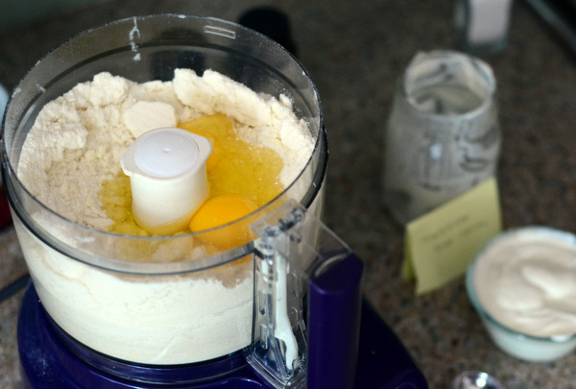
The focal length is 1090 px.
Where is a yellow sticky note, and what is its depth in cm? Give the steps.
Position in the image: (450, 236)
Endpoints: (407, 279), (497, 188)
Span in pixels = sqrt((497 - 407)^2 + (279 - 188)^2) = 128 px
True span: about 9.2 cm
Depth = focal length * true span / span in pixels = 1090 * 9.2 / 128 = 78.3 cm
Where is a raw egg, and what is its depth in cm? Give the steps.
Position in the image: (224, 216)
Endpoints: (190, 230), (256, 207)
Span in pixels = sqrt((256 - 190)^2 + (230 - 207)^2) = 70 px
True span: about 3.7 cm
Depth = focal length * true span / span in pixels = 1090 * 3.7 / 70 = 57.6 cm
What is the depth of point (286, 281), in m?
0.560
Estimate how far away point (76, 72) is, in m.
0.636
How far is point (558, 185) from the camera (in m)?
0.853
